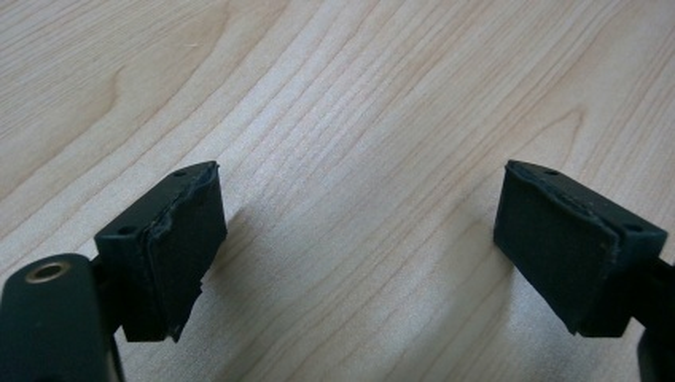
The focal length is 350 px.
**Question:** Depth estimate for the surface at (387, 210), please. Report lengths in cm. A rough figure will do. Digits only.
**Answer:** 11

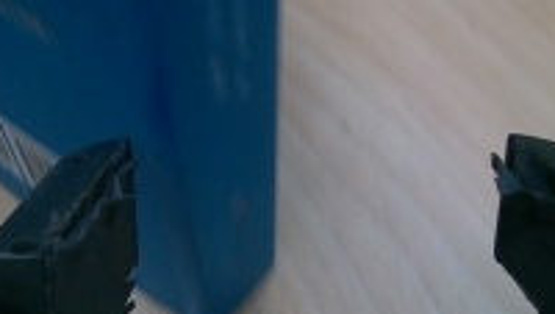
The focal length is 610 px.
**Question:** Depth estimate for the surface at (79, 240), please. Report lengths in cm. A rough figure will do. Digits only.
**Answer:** 7

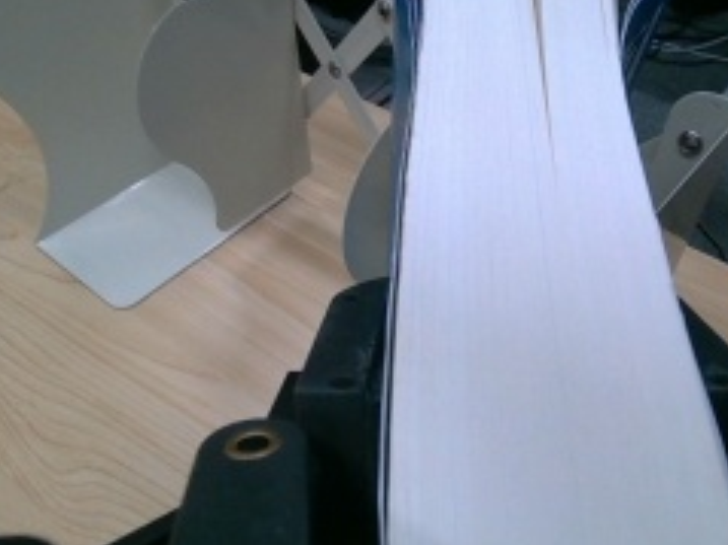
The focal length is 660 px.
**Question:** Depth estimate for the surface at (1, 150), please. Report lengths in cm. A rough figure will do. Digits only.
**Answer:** 49

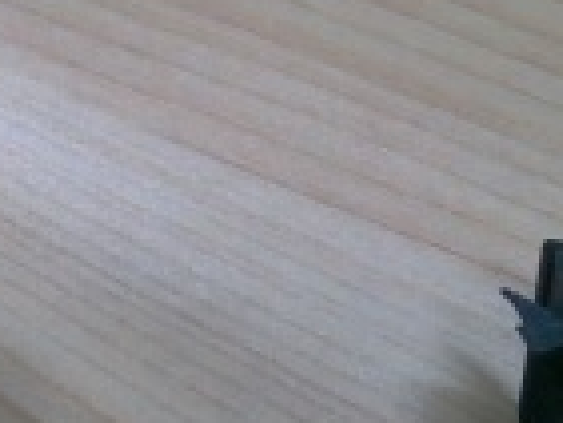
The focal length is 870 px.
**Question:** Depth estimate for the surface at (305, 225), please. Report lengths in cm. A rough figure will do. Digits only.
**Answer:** 13

